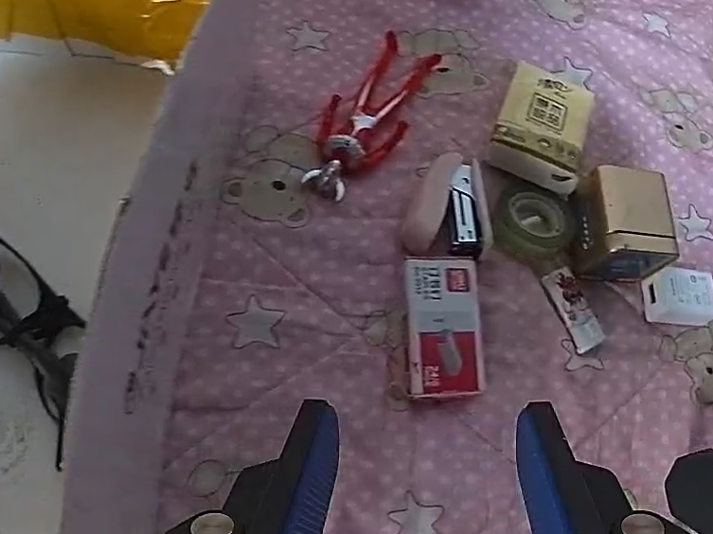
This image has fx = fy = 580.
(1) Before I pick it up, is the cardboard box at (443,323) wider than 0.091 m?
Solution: no
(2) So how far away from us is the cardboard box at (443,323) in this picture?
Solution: 0.286 m
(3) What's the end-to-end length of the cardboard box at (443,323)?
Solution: 0.069 m
